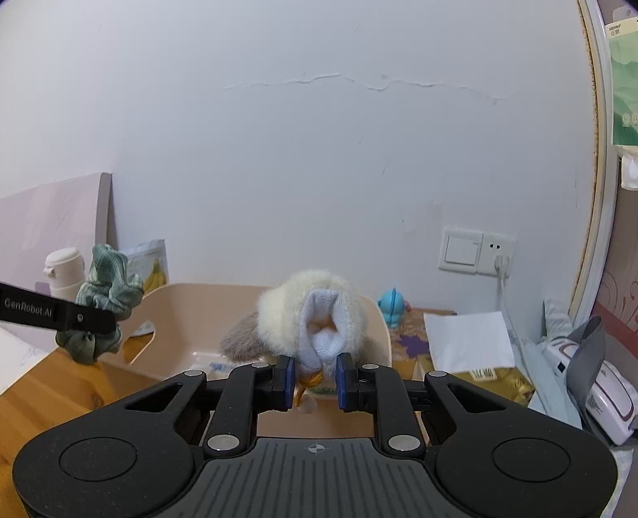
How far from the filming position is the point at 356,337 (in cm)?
12.5

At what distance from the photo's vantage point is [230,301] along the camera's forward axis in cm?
40.7

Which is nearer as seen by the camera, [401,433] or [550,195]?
[401,433]

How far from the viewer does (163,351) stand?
0.37 metres

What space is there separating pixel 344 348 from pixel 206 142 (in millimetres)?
599

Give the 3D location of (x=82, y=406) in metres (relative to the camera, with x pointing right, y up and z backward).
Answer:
(-0.317, -0.189, -0.283)

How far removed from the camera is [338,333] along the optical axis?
0.417 ft

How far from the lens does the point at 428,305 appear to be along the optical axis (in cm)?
62.8

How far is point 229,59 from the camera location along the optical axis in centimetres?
52.9

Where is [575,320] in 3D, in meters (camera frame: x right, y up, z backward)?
(0.645, -0.138, -0.557)

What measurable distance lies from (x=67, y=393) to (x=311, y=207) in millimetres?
543

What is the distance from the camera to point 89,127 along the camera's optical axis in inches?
23.55

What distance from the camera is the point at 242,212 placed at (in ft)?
2.04

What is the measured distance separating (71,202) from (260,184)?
1.759ft

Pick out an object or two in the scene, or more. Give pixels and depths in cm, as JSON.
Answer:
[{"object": "furry toy", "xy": [315, 318], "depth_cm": 13.1}]

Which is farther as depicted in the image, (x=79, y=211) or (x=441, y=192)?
(x=79, y=211)

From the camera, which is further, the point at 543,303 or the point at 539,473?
the point at 543,303

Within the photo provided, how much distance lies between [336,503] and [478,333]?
371 millimetres
